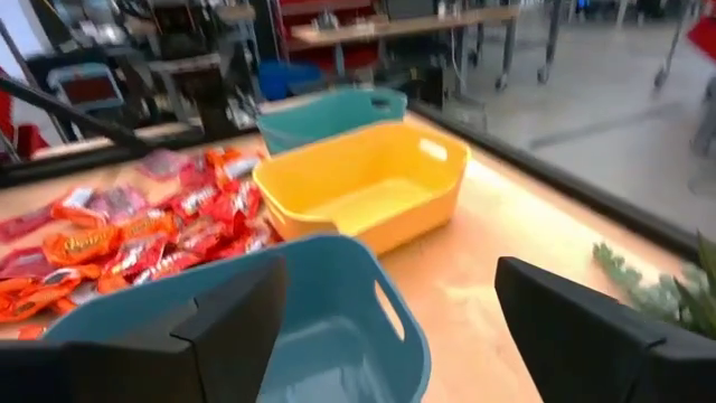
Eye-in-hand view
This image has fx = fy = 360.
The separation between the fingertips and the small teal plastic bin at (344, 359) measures one hundred fifty millimetres.
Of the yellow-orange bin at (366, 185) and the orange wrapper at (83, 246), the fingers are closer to the yellow-orange bin.
